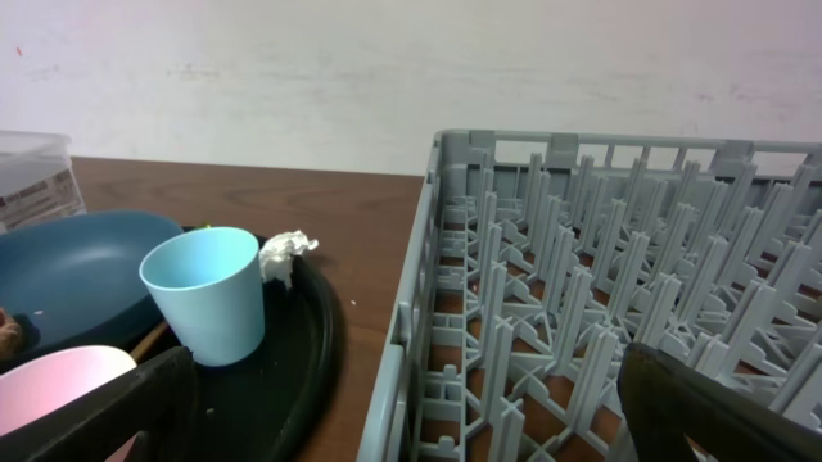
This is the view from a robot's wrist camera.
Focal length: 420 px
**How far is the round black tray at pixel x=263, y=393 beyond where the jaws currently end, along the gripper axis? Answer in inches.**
Around 5.7 inches to go.

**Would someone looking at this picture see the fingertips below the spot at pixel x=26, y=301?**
Yes.

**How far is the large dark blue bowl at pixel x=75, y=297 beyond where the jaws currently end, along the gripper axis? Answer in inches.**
Around 9.5 inches to go.

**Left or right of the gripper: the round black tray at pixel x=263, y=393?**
Should be left.

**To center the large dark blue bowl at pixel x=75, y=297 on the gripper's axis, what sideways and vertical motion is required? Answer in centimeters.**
It's 30.4 centimeters left and 14.1 centimeters down.

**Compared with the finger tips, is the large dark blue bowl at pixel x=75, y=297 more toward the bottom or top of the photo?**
The large dark blue bowl at pixel x=75, y=297 is nearer the top of the photo than the finger tips.

